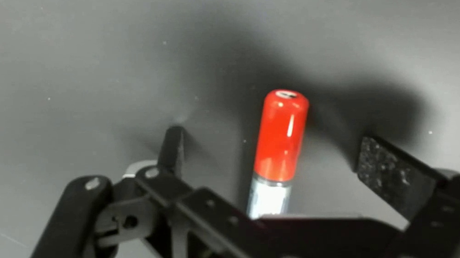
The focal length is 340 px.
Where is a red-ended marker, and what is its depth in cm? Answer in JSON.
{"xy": [285, 108], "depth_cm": 14.0}
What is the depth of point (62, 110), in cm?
16.4
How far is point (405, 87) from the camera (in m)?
0.15
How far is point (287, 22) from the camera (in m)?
0.14
